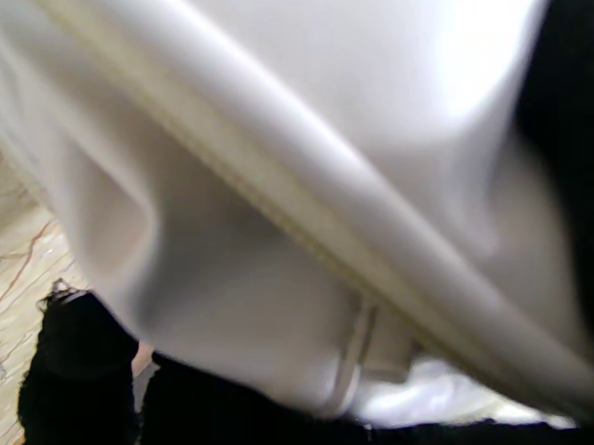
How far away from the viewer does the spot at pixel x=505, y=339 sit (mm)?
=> 63
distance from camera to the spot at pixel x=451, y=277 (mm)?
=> 62
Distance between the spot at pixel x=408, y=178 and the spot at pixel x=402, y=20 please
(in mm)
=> 21
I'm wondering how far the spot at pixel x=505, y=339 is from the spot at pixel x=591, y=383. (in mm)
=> 13
